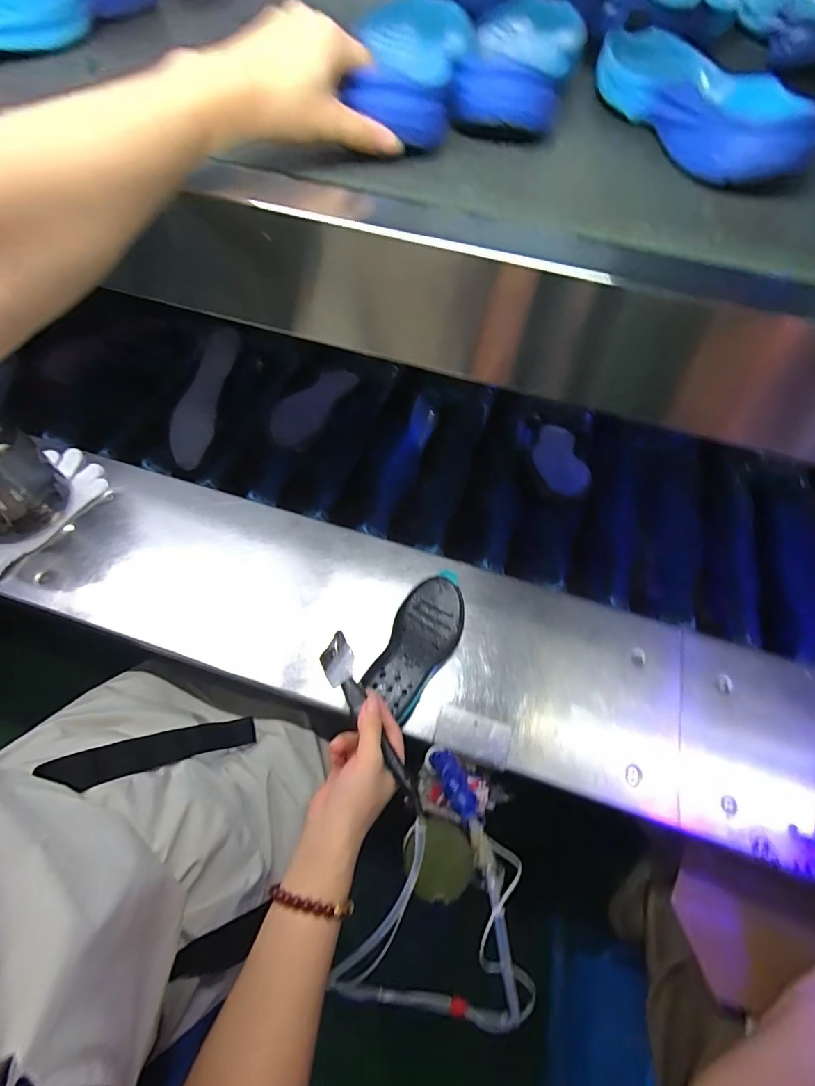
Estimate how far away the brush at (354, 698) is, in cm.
40.9
